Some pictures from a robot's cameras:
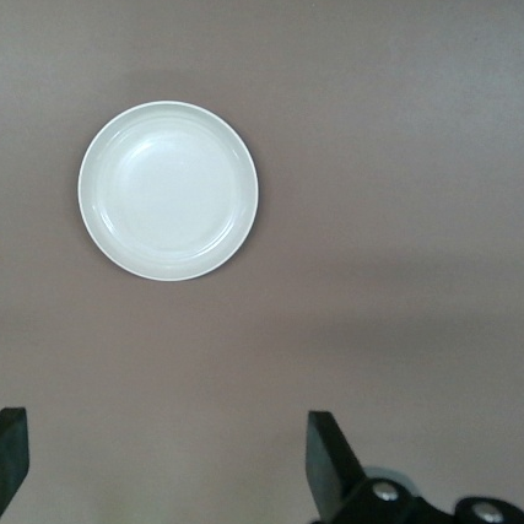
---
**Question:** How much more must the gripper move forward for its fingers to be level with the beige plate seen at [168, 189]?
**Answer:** 39.2 centimeters

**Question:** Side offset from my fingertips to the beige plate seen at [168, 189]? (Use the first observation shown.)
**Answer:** left by 2.5 centimeters

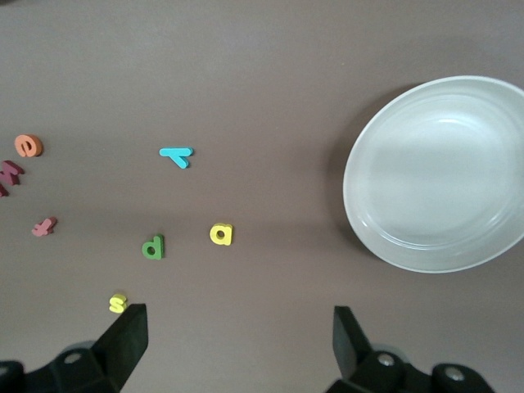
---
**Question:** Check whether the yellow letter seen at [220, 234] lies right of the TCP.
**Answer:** no

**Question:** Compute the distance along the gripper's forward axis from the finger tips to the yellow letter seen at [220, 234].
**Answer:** 21.4 centimeters

